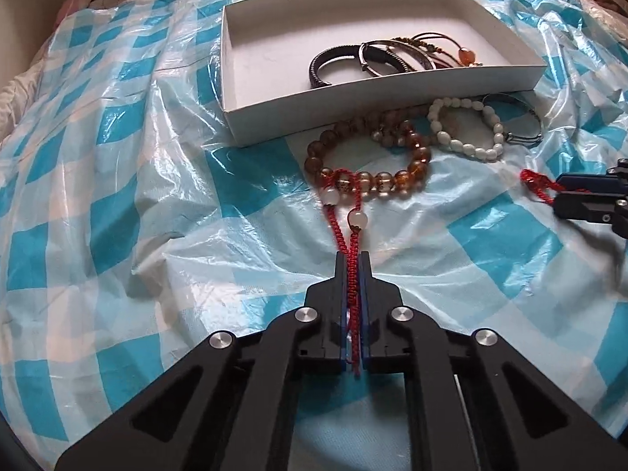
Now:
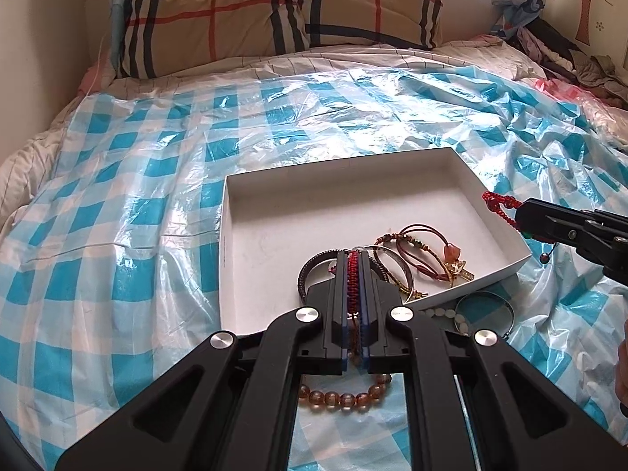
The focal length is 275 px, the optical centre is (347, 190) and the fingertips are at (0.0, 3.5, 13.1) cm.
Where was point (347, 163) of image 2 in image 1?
out of view
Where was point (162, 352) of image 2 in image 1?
[147, 168]
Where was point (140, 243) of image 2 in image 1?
[130, 91]
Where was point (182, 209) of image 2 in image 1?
[176, 50]
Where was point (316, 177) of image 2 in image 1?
[319, 2]
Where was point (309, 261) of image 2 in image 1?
[320, 55]
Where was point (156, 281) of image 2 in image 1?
[148, 107]
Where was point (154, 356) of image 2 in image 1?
[138, 177]
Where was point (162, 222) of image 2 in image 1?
[154, 67]
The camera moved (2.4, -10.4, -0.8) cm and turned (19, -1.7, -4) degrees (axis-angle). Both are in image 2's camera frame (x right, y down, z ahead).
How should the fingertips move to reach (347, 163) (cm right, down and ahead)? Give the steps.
Same point in image 1: out of view, so can't triangulate
Estimated depth ≈ 32.2 cm
Right of the camera = (x - centre x) × depth / focal length = (347 - 347) × 32.2 / 275 = 0.0 cm
Down from the camera = (y - centre y) × depth / focal length = (163 - 190) × 32.2 / 275 = -3.2 cm
Offset = (right, down, depth) - fingertips = (0.0, -3.2, 32.2) - (0.0, 3.5, 13.1) = (0.0, -6.7, 19.1) cm
Would the fingertips close on that exact spot? no
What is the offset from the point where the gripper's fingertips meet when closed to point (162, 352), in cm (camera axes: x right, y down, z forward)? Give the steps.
Same point in image 1: (147, 168)
Lens distortion: too large to triangulate
Estimated depth ≈ 15.5 cm
Right of the camera ≈ -14.9 cm
Down from the camera ≈ 13.0 cm
Offset = (right, down, depth) - fingertips = (-14.9, 13.0, 15.5) - (0.0, 3.5, 13.1) = (-14.9, 9.5, 2.4) cm
Would the fingertips close on that exact spot? no
